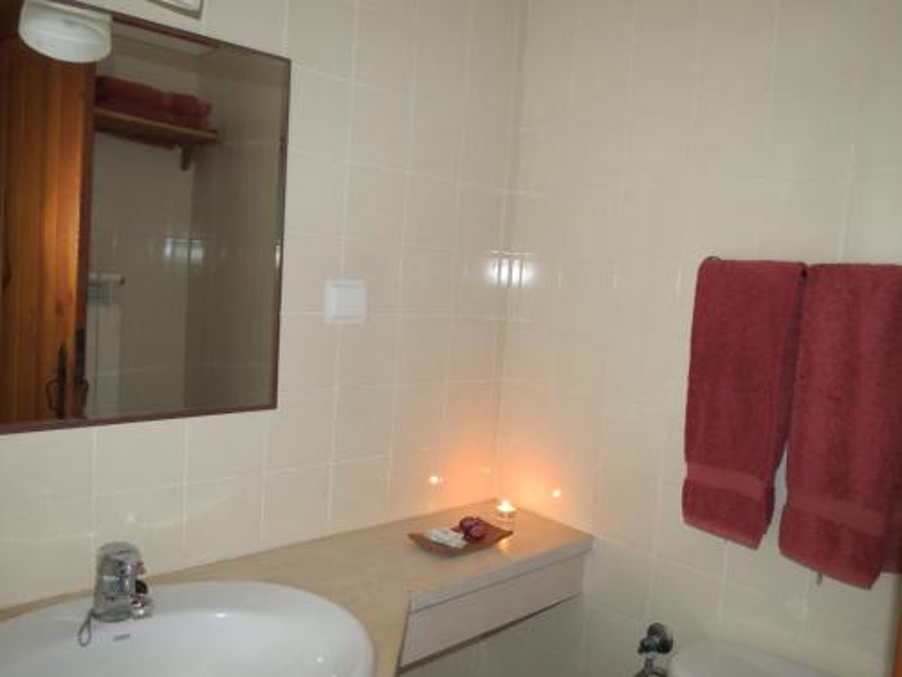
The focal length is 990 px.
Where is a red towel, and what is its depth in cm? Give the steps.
Position in the image: (740, 394)
Endpoints: (726, 535), (751, 264)
Apparent size = √((751 − 726)² + (535 − 264)²) = 272 px
Actual size ≈ 42.1 cm
Distance from the camera = focal length × actual size ÷ apparent size = 990 × 42.1 ÷ 272 = 153.2 cm
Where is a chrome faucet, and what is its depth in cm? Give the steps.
Position in the image: (118, 589)
Endpoints: (87, 645), (132, 546)
Apparent size = √((132 − 87)² + (645 − 546)²) = 109 px
Actual size ≈ 14.5 cm
Distance from the camera = focal length × actual size ÷ apparent size = 990 × 14.5 ÷ 109 = 131.7 cm
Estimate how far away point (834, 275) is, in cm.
143.8
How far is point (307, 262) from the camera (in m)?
1.612
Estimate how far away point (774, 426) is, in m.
1.495
